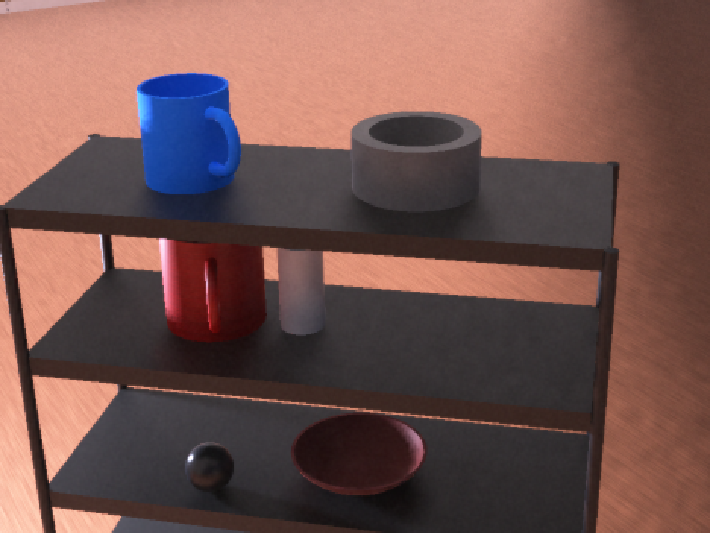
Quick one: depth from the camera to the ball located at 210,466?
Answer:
98 cm
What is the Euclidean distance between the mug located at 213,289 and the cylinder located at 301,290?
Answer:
8 cm
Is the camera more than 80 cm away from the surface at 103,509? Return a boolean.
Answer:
True
